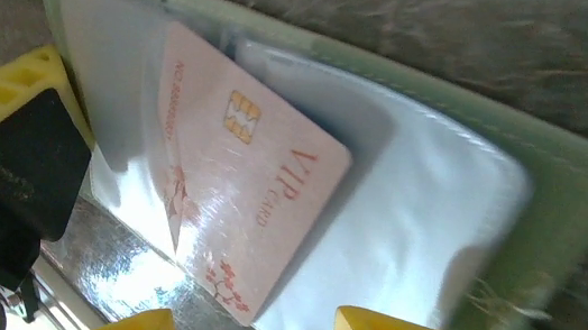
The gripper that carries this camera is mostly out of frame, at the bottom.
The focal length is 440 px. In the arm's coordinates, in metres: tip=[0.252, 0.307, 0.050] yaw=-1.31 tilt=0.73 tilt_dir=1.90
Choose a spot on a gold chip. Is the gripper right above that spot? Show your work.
Gold chip: pixel (242, 117)
Going straight down, the gripper lands at: (326, 259)
Gap right in the image ≈ -0.025 m
Gap up in the image ≈ 0.033 m
Image right, in the arm's axes = (cos(yaw), sin(yaw)) = (cos(-1.31), sin(-1.31)) = (0.258, -0.966)
Image up, in the arm's axes = (-sin(yaw), cos(yaw)) = (0.966, 0.258)
Move = gap right * image right + gap up * image up = -0.025 * (0.258, -0.966) + 0.033 * (0.966, 0.258) = (0.025, 0.033) m
Goal = tip + move = (0.252, 0.307) + (0.025, 0.033) = (0.277, 0.340) m
Length of the move = sqrt(0.025^2 + 0.033^2) = 0.041 m
Lined up (within 0.02 m)? 0.041 >= 0.02, so no
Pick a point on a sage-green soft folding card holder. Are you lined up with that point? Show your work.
Sage-green soft folding card holder: pixel (550, 171)
Going straight down, the gripper lands at: (326, 259)
Gap right in the image ≈ 0.038 m
Gap up in the image ≈ 0.038 m
Image right, in the arm's axes = (cos(yaw), sin(yaw)) = (cos(-1.31), sin(-1.31)) = (0.258, -0.966)
Image up, in the arm's axes = (-sin(yaw), cos(yaw)) = (0.966, 0.258)
Move = gap right * image right + gap up * image up = 0.038 * (0.258, -0.966) + 0.038 * (0.966, 0.258) = (0.047, -0.027) m
Goal = tip + move = (0.252, 0.307) + (0.047, -0.027) = (0.299, 0.280) m
Length of the move = sqrt(0.047^2 + (-0.027)^2) = 0.054 m
Lined up (within 0.02 m)? 0.054 >= 0.02, so no
